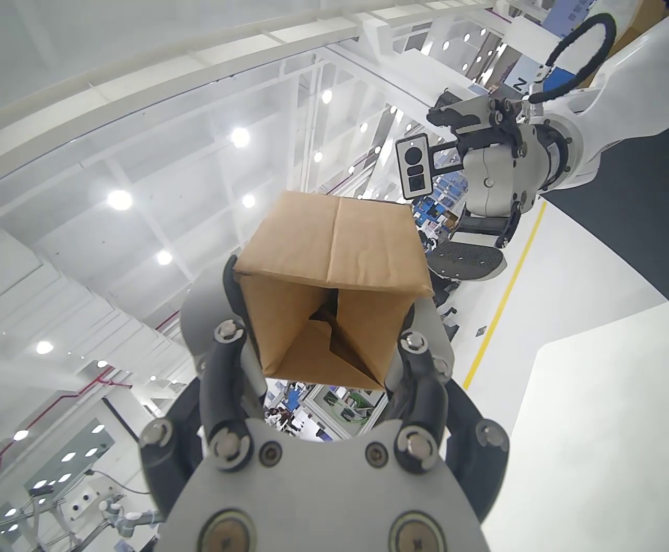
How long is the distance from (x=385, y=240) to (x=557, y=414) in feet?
1.585

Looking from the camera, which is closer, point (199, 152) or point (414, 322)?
point (414, 322)

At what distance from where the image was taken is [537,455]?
35.7cm

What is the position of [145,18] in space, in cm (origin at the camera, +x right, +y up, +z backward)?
(-174.3, 250.0, -211.1)

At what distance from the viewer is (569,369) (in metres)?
0.408

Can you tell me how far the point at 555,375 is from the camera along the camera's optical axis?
0.428 metres

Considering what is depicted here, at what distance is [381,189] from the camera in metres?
7.467

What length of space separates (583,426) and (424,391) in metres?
0.453

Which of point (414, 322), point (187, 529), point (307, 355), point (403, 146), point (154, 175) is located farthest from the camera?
point (154, 175)

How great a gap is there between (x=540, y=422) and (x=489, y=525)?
0.183 meters

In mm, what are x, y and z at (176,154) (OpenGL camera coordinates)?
(-1854, 1546, -2999)

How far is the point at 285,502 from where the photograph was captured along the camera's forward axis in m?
0.052

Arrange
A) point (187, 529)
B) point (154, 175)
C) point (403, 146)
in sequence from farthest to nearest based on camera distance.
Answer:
point (154, 175) > point (403, 146) > point (187, 529)

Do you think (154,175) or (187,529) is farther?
(154,175)

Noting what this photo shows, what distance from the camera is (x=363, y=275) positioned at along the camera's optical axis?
4.04 inches

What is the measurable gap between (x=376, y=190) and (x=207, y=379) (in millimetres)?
7931

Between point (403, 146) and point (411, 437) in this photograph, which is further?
point (403, 146)

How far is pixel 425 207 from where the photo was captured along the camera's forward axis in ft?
18.185

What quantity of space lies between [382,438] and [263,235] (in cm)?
9.4

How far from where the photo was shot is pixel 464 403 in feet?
0.267

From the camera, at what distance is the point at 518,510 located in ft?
1.076

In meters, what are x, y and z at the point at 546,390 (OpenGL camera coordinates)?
(0.393, -0.199, -0.422)

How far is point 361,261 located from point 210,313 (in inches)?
2.50
